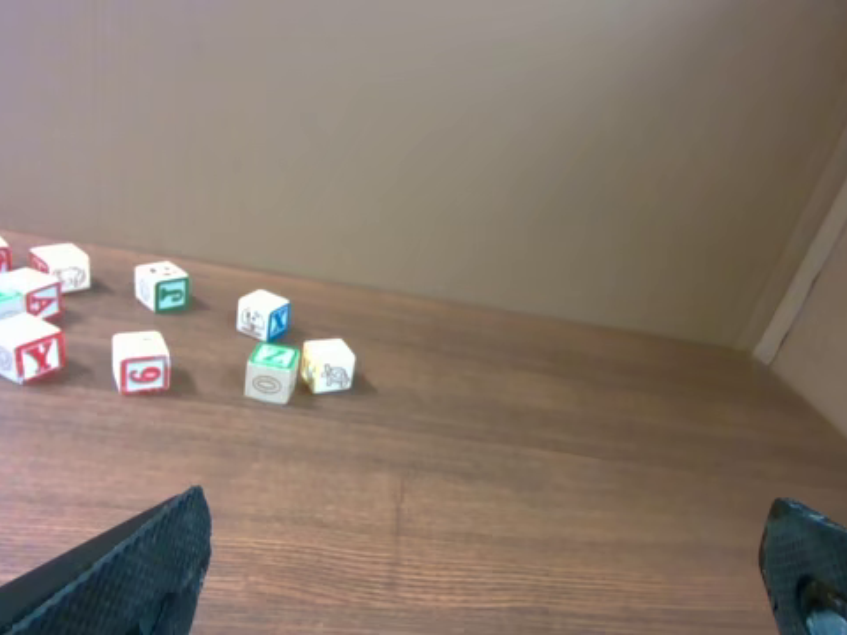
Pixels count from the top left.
Turn the picture upside down. Is the white cube at pixel (x=23, y=341) now to the right or left of the green-faced cube at pixel (x=274, y=360)?

right

I want a half-size crop that includes the white cube at pixel (x=23, y=341). Which half do I discard, left or right?

right

